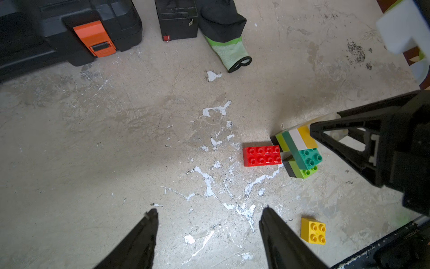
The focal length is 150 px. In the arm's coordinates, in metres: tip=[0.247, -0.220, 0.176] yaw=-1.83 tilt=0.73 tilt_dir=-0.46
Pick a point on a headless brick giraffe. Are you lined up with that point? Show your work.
Headless brick giraffe: pixel (300, 148)
Going straight down, the gripper lands at: (196, 188)
Offset right in the picture ≈ 0.146 m
Offset up in the picture ≈ 0.055 m
Picture right, in the arm's axes = (cos(yaw), sin(yaw)) = (cos(-1.83), sin(-1.83)) = (-0.256, -0.967)
Picture up, in the arm's axes = (-sin(yaw), cos(yaw)) = (0.967, -0.256)
Move = offset right * picture right + offset up * picture up = 0.146 * (-0.256, -0.967) + 0.055 * (0.967, -0.256) = (0.016, -0.155) m
New position = tip + move = (0.247, -0.220) + (0.016, -0.155) = (0.263, -0.375) m
Length of the move = sqrt(0.016^2 + (-0.155)^2) = 0.156 m
Lined up (within 0.02 m)? 0.156 >= 0.02, so no
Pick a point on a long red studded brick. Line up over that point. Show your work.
Long red studded brick: pixel (261, 155)
Going straight down, the gripper lands at: (196, 188)
Offset right in the picture ≈ 0.113 m
Offset up in the picture ≈ 0.051 m
Picture right, in the arm's axes = (cos(yaw), sin(yaw)) = (cos(-1.83), sin(-1.83)) = (-0.256, -0.967)
Picture up, in the arm's axes = (-sin(yaw), cos(yaw)) = (0.967, -0.256)
Move = offset right * picture right + offset up * picture up = 0.113 * (-0.256, -0.967) + 0.051 * (0.967, -0.256) = (0.020, -0.122) m
New position = tip + move = (0.247, -0.220) + (0.020, -0.122) = (0.267, -0.342) m
Length of the move = sqrt(0.020^2 + (-0.122)^2) = 0.124 m
Already lined up (within 0.02 m)? 0.124 >= 0.02, so no
